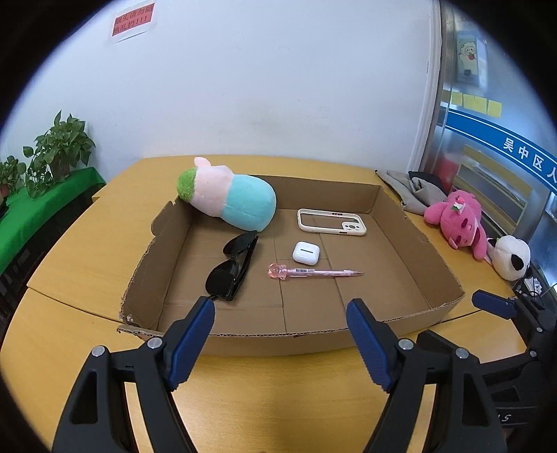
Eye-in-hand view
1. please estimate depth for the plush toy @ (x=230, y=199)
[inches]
13.4
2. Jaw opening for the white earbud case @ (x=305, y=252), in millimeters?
44
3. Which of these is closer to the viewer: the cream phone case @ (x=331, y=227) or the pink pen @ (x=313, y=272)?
pink pen
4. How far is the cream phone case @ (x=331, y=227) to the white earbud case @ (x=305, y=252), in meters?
0.114
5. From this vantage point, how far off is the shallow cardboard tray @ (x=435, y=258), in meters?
0.283
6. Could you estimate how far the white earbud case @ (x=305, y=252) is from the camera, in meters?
0.347
